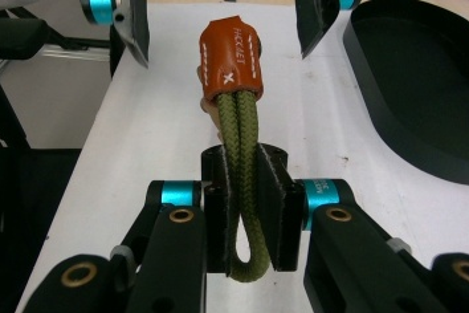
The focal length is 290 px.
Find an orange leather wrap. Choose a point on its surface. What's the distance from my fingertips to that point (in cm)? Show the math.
Where the fingertips would meet: pixel (234, 175), depth ~ 11.2 cm
Orange leather wrap: pixel (229, 68), depth ~ 8.9 cm
Ahead = object depth - fingertip depth = 8.9 - 11.2 = -2.3 cm
Right of the fingertips ~ -0.3 cm
Down from the fingertips ~ -3.5 cm
Distance = sqrt(ahead**2 + right**2 + down**2) = sqrt((-2.3)**2 + (-0.3)**2 + (-3.5)**2) = 4.2 cm
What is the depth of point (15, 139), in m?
0.597
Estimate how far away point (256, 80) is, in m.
0.091
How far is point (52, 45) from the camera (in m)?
1.543
